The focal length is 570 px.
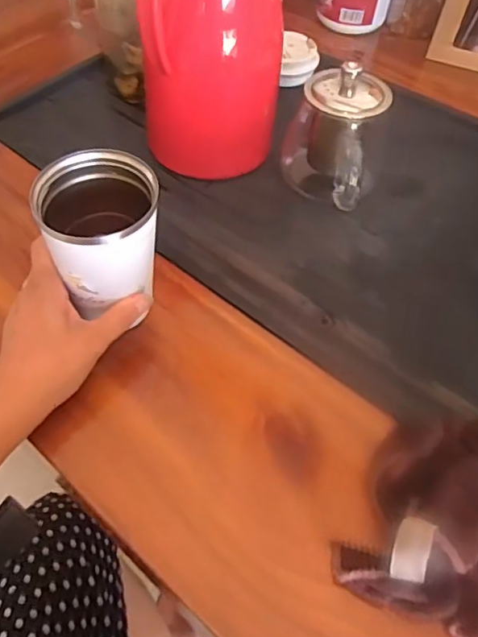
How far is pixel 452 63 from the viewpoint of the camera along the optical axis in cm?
67.2

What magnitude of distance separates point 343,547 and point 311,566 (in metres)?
0.023

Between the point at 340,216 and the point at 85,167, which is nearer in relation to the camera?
the point at 85,167

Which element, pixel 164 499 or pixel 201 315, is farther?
pixel 201 315

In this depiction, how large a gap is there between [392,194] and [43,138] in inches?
14.37

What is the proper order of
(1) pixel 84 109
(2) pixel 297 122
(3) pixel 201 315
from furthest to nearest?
(1) pixel 84 109 → (2) pixel 297 122 → (3) pixel 201 315

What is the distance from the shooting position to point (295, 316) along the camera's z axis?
49.0 cm

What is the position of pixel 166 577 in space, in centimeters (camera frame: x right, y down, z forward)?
(-4.6, 15.5, 37.4)

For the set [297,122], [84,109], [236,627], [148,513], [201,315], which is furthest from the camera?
[84,109]

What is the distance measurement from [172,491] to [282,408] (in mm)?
97

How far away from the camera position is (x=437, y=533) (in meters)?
0.342

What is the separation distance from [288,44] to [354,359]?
391mm

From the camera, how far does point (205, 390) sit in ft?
1.441

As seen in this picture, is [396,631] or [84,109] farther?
[84,109]

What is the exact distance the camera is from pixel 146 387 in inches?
17.37

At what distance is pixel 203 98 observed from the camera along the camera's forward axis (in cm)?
49.5

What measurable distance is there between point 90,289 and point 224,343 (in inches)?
4.74

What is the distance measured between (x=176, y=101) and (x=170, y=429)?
28.6 cm

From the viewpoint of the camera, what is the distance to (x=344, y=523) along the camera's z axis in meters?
0.392

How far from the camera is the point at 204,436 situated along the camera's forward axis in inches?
16.55

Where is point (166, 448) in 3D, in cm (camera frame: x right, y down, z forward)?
(-5.3, 8.9, 41.8)

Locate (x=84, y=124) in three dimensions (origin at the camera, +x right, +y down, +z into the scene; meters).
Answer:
(-0.172, -0.215, 0.592)

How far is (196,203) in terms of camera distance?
0.549 m
